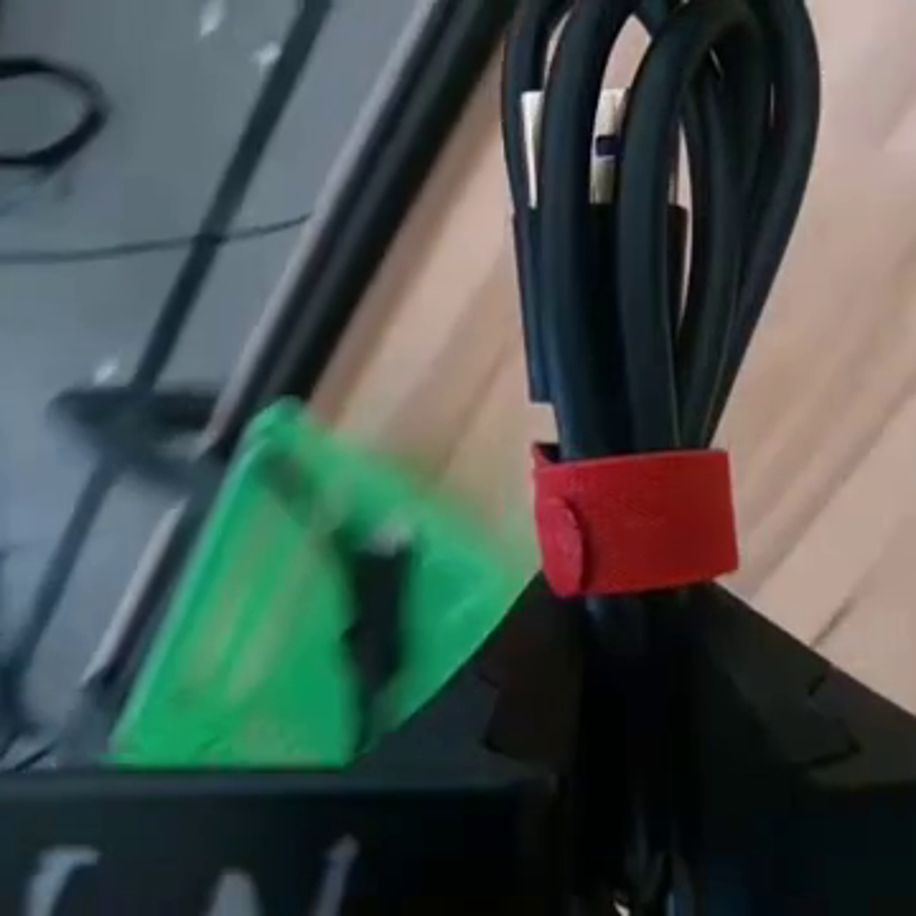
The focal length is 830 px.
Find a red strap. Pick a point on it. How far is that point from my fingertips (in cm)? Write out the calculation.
Where the fingertips would meet: at (627, 609), depth ~ 11.0 cm
Red strap: at (632, 510), depth ~ 8.3 cm
Forward = object depth - fingertip depth = 8.3 - 11.0 = -2.7 cm
Right of the fingertips ~ -0.2 cm
Down from the fingertips ~ -1.5 cm
Total distance = sqrt(forward**2 + right**2 + down**2) = sqrt((-2.7)**2 + (-0.2)**2 + (-1.5)**2) = 3.1 cm
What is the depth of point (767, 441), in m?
0.247
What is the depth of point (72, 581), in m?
1.753
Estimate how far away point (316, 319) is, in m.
0.308
